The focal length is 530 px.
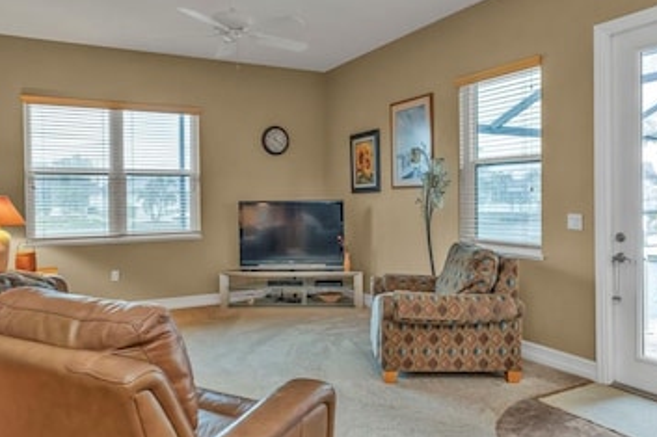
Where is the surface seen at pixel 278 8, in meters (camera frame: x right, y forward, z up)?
(-0.42, 4.42, 1.76)

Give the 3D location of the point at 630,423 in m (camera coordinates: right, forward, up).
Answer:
(1.64, 2.92, -1.11)

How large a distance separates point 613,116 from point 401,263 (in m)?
2.64

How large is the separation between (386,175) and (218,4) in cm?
245

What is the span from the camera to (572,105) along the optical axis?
3.69 meters

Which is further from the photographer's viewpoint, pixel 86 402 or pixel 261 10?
pixel 261 10

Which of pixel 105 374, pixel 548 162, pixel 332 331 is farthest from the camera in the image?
pixel 332 331

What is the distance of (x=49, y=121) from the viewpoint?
5.36 metres

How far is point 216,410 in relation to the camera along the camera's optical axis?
2047mm

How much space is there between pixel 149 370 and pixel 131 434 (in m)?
0.14

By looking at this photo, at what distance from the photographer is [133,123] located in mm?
5746

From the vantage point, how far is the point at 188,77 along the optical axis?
599 cm

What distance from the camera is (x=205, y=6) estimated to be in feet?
14.3

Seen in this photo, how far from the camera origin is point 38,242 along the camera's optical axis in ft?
17.4

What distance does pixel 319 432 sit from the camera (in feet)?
5.73

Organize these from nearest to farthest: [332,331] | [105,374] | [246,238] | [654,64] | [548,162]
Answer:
1. [105,374]
2. [654,64]
3. [548,162]
4. [332,331]
5. [246,238]

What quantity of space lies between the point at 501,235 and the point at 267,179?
309cm

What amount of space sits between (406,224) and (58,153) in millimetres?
3633

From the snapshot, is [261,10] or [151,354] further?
[261,10]

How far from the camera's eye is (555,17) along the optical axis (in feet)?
12.4

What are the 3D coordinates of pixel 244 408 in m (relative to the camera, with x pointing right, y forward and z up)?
(-0.32, 2.03, -0.72)

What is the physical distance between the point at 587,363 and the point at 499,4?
2794mm
